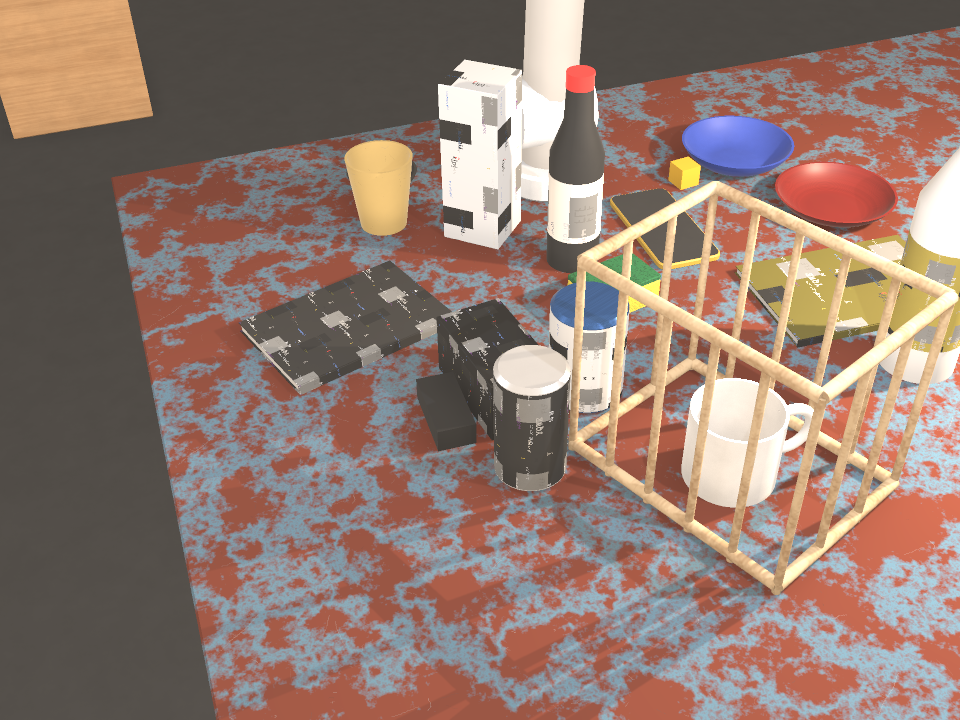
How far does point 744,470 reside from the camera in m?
0.862

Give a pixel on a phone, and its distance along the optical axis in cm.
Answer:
[655, 239], 129.5 cm

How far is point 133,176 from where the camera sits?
4.740ft

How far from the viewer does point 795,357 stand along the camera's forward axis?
1136 mm

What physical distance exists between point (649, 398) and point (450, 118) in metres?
0.384

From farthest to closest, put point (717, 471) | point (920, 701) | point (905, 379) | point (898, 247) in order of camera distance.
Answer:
point (898, 247) > point (905, 379) > point (717, 471) > point (920, 701)

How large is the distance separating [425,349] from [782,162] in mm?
550

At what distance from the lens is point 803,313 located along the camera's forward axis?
1.178 meters

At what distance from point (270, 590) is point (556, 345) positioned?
1.122 ft

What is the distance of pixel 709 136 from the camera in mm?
1475

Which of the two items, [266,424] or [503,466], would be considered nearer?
[503,466]

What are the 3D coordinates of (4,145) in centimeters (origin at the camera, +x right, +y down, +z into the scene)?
(-128.6, -58.0, 299.6)

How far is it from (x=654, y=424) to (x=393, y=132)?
0.756 m

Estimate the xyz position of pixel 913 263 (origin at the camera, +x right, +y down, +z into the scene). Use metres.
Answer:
(0.407, -0.091, 1.039)

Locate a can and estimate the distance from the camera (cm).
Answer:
(531, 417), 93.4 cm

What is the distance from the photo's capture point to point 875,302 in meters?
1.191

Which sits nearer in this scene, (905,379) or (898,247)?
(905,379)

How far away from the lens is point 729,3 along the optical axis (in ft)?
12.086

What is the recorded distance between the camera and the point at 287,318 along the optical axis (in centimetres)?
118.1
